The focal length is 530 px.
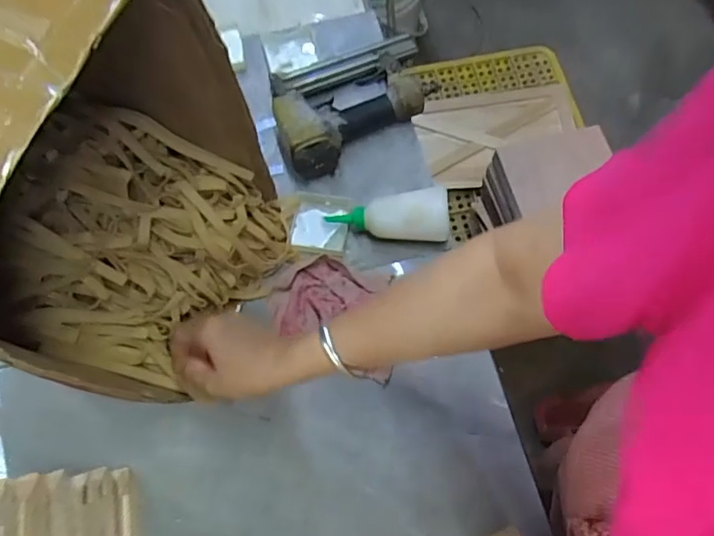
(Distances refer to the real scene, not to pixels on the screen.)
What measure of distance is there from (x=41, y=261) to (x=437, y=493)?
0.460 metres

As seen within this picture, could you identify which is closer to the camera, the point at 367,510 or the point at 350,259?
the point at 367,510

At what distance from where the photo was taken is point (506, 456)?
0.571 meters

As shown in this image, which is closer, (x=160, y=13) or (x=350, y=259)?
(x=160, y=13)

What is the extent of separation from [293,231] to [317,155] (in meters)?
0.101

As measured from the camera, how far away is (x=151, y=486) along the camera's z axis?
1.919 feet

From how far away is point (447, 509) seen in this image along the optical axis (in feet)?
1.836

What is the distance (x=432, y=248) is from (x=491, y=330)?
0.972 ft

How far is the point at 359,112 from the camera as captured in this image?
68.5cm

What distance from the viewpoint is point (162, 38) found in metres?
0.450

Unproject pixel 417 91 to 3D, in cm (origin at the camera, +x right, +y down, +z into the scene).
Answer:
(7.9, -22.8, 68.2)

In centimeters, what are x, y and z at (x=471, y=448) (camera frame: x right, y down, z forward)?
(12.8, 20.0, 57.9)

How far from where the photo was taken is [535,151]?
2.647 feet

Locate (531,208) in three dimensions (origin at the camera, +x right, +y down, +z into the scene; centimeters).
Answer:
(27.8, -9.5, 82.5)

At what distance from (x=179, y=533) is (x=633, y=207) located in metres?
0.557

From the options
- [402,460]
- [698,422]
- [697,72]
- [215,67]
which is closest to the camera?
[698,422]

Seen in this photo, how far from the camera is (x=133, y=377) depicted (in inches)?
22.34

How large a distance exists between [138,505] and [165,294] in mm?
222

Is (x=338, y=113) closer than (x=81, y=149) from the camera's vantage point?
No

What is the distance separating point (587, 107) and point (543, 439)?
915 mm

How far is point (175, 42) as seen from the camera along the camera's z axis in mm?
449

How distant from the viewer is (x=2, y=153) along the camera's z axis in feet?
0.936

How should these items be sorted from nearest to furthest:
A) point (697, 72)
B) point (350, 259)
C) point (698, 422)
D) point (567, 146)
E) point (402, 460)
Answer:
point (698, 422), point (402, 460), point (350, 259), point (567, 146), point (697, 72)
